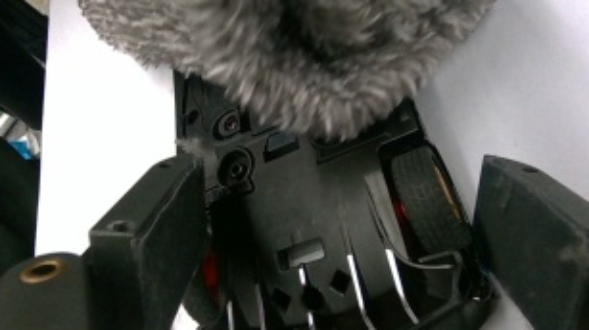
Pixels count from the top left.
The fuzzy cloth at (317,12) is the target; the vertical direction the small wheel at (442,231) needs to travel in the image is up.
In the frame, the fuzzy cloth at (317,12) relative to the small wheel is on the left.
